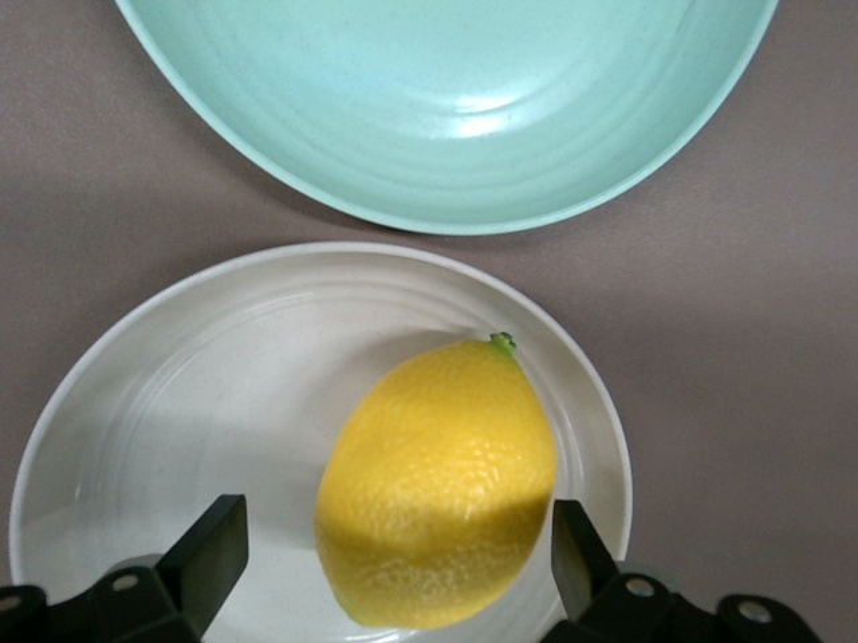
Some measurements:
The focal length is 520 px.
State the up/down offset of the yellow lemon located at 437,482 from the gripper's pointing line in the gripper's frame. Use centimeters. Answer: up 2.6 centimeters
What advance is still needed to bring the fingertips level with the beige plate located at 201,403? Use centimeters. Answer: ~1.1 centimeters
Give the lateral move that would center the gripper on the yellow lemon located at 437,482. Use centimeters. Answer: right 1.2 centimeters
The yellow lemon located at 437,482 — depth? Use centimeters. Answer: ~13.0 centimeters
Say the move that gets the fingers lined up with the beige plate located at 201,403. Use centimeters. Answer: left 6.7 centimeters / up 3.6 centimeters
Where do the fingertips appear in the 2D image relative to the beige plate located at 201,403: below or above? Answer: below
